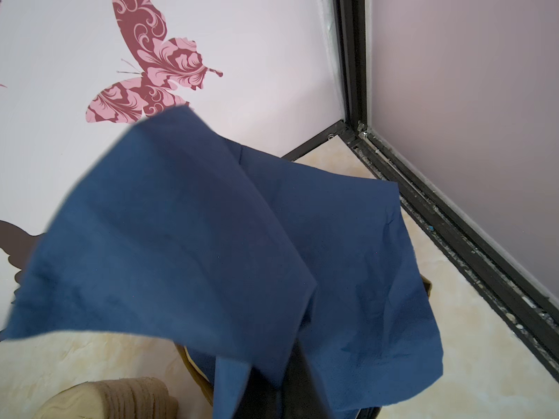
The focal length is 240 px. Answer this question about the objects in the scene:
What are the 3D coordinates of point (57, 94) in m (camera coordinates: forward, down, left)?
(0.278, -0.131, 0.270)

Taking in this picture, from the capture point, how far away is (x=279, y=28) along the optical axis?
0.320 meters

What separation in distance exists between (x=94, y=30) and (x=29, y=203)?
26.8cm

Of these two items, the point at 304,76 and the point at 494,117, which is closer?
the point at 494,117

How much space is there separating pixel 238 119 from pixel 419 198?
1.011 ft

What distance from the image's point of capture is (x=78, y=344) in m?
0.397

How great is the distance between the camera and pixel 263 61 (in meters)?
0.343

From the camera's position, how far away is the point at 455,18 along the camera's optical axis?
0.658 feet

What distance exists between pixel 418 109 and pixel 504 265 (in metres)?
0.208

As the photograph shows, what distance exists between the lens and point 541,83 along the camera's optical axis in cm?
17.0

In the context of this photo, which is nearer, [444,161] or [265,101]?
[444,161]

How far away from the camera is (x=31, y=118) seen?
0.932ft

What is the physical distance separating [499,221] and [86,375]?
0.600 meters

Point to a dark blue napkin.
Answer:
(224, 235)

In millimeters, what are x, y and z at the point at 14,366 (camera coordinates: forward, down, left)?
(420, 258, 463)

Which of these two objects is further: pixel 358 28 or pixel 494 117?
pixel 358 28

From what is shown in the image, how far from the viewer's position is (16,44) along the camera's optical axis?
0.235m

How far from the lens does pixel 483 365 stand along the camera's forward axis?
229 mm
